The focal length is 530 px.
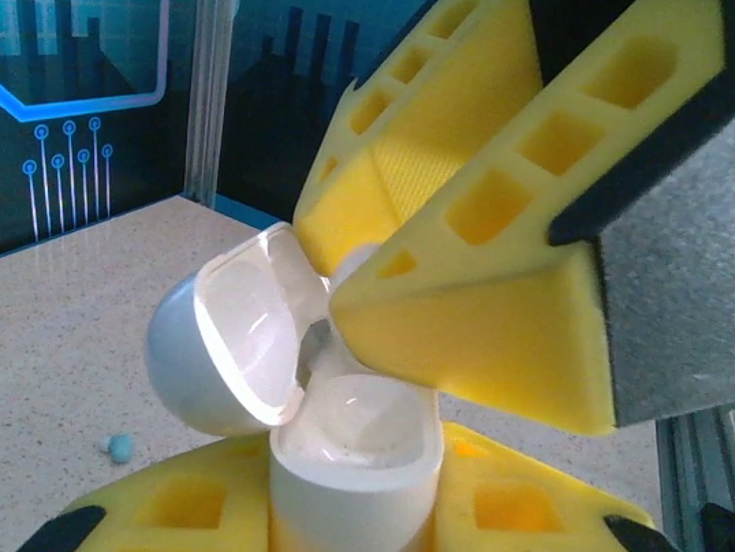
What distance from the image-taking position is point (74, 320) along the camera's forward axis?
512 millimetres

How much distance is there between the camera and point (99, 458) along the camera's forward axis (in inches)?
15.31

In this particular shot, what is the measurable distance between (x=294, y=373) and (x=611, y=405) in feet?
0.131

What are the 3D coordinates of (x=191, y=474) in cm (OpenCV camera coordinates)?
(-2.3, 2.5, 6.8)

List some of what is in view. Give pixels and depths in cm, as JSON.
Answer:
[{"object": "raised lid", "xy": [230, 345], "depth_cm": 6.0}, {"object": "pale blue earbud", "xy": [119, 447], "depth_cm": 38.8}]

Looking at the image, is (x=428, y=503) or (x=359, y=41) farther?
(x=359, y=41)

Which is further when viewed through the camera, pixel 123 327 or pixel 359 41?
pixel 359 41

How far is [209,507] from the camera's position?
2.64 inches

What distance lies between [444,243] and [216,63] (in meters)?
0.792

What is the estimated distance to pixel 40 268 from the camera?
571mm

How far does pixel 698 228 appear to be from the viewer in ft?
0.178

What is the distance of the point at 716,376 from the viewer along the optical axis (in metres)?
0.066

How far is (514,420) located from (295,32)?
0.561m

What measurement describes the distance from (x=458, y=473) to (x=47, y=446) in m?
0.417

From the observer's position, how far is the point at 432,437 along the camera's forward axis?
6.6 centimetres

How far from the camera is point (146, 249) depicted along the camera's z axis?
25.77 inches

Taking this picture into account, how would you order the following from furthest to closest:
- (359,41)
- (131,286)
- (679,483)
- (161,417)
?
(359,41) → (131,286) → (679,483) → (161,417)

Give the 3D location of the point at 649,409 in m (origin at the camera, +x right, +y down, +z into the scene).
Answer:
(0.034, 0.016, 0.067)
